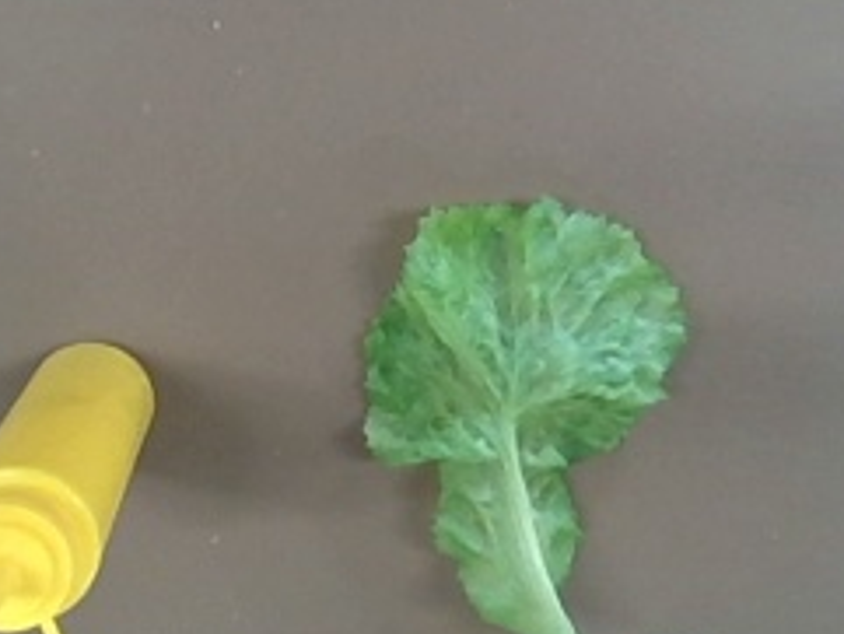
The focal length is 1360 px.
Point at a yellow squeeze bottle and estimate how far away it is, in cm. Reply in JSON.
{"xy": [22, 534], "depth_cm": 36.8}
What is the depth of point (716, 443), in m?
0.527
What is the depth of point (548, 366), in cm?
50.0
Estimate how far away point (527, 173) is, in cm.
50.7
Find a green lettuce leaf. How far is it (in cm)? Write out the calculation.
Location: (527, 334)
Edges: (453, 558), (567, 212)
Span in the image = √((567 − 453)² + (558 − 212)²) = 364 px
True span ≈ 13.8 cm
Distance = focal length × true span ÷ span in the image = 1360 × 13.8 ÷ 364 = 51.6 cm
